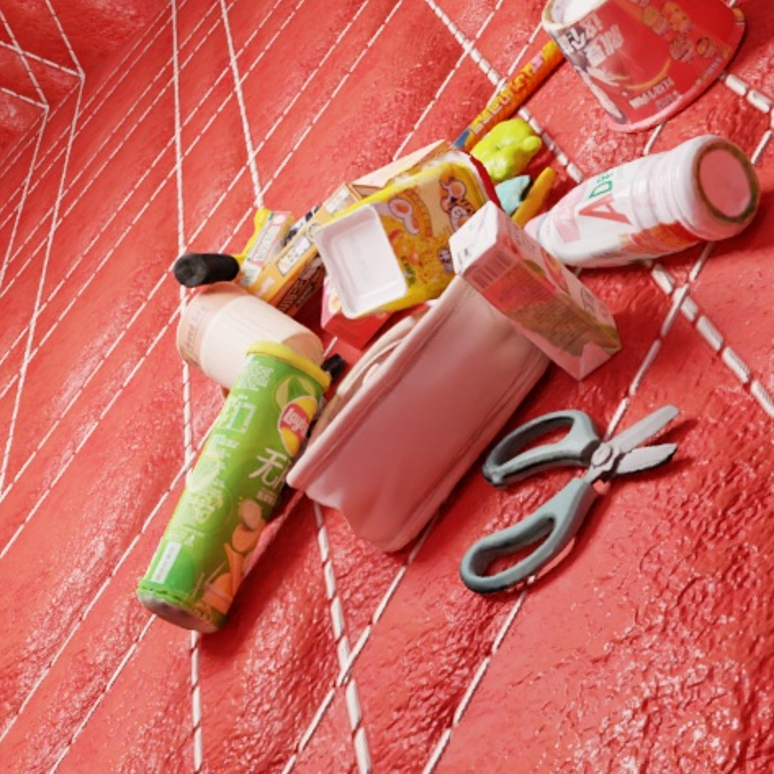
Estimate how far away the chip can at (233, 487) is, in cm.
114.7
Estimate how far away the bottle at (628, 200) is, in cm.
103.5
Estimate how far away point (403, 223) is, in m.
1.107
